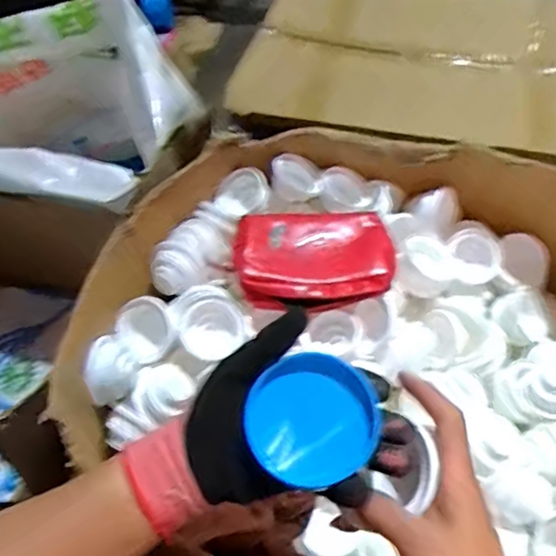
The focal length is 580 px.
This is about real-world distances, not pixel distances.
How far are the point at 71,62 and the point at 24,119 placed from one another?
0.149m

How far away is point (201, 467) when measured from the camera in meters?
0.364

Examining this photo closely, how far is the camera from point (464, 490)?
1.079 feet

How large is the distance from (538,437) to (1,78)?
874mm

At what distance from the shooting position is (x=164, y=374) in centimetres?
65.3

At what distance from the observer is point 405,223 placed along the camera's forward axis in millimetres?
762

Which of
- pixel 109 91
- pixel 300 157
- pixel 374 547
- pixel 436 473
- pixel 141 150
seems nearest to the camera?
pixel 436 473

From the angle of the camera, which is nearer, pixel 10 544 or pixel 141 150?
pixel 10 544

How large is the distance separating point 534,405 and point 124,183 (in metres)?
0.600

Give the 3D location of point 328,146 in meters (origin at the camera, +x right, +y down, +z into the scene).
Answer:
(0.066, -0.171, 0.755)

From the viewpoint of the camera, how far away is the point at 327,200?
0.790 metres

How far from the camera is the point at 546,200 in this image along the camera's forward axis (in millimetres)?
766

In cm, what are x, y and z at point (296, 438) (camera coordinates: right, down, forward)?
(1.1, 9.8, 35.2)

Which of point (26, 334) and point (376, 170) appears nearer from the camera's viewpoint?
point (376, 170)

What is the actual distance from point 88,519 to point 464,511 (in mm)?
221

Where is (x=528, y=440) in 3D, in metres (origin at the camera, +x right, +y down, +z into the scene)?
(0.293, 0.191, 0.681)

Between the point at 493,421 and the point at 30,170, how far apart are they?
2.168ft

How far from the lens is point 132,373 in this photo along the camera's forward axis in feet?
2.063

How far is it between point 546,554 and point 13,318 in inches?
34.35

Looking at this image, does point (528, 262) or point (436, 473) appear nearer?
point (436, 473)

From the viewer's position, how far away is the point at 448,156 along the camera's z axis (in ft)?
2.449

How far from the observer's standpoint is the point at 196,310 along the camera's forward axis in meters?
0.645

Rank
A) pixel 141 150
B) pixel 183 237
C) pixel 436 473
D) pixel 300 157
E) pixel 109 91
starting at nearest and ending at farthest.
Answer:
pixel 436 473
pixel 183 237
pixel 300 157
pixel 109 91
pixel 141 150
